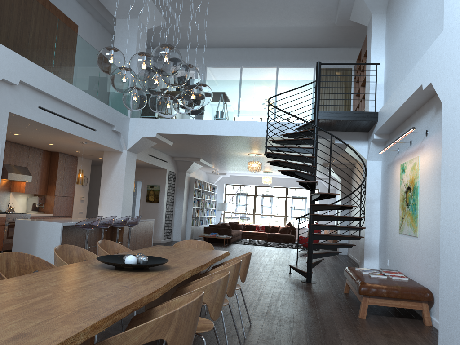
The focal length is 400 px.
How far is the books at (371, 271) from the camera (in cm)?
607.2
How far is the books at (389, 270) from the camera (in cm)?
636.4
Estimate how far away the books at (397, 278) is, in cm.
572.9
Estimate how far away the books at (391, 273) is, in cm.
605.4
